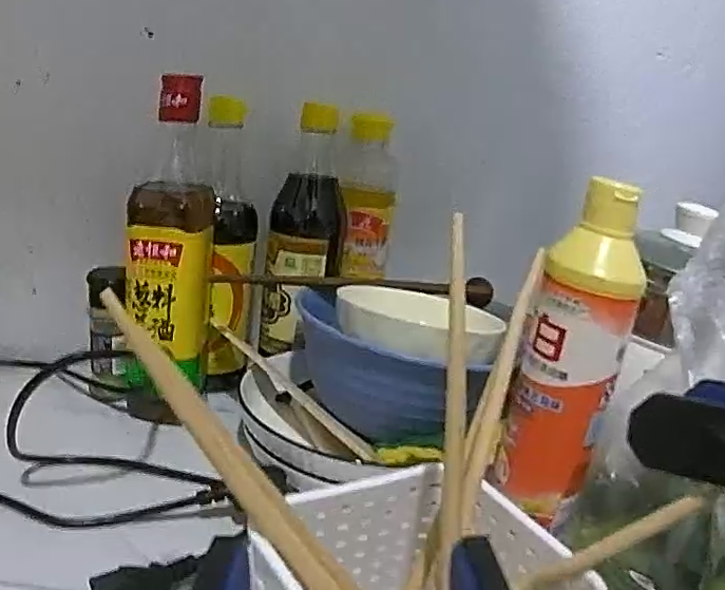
how far is point <254, 61> from point <14, 303> in real life
In inches, please. Roughly is fine. Number only.
12
Could you estimate how far point <176, 118> is from the camera? In inches, please. Roughly is fine. Number only.
17
I'm trying to tell which is farther from the camera, point <584, 434> or point <301, 16>.
point <301, 16>
